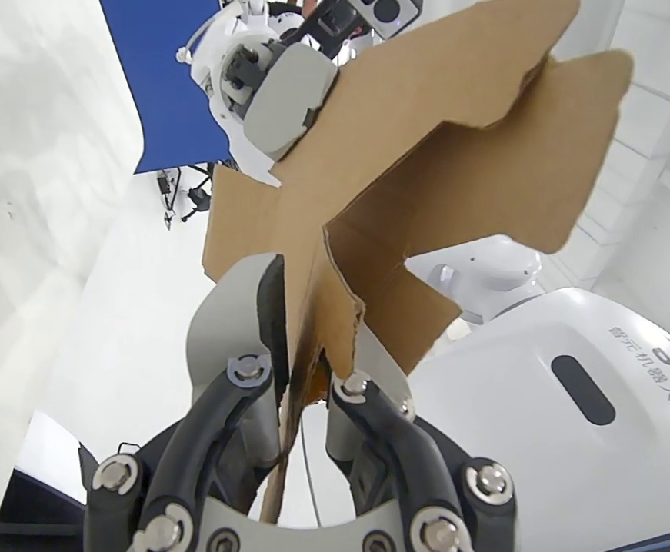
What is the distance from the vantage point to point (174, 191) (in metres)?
2.99

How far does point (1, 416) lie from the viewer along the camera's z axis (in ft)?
0.62

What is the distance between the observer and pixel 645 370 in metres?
0.33

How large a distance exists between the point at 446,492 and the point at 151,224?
2997mm

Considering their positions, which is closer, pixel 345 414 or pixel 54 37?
pixel 345 414

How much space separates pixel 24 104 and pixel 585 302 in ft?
1.82

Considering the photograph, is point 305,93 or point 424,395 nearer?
point 305,93

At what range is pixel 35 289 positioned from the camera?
9.57 inches

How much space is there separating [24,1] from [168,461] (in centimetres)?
41.1

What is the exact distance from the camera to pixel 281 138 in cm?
19.4

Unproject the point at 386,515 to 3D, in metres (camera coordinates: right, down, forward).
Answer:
(0.009, 0.042, 0.063)

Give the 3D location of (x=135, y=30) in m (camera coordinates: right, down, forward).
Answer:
(-0.494, -0.613, 0.866)

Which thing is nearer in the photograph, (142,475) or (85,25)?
(142,475)

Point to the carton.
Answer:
(435, 184)

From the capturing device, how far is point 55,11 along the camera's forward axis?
0.33 meters

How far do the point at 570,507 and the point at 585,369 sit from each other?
0.394 ft

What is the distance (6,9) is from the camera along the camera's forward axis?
251 millimetres

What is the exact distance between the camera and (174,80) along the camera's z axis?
3.190 feet
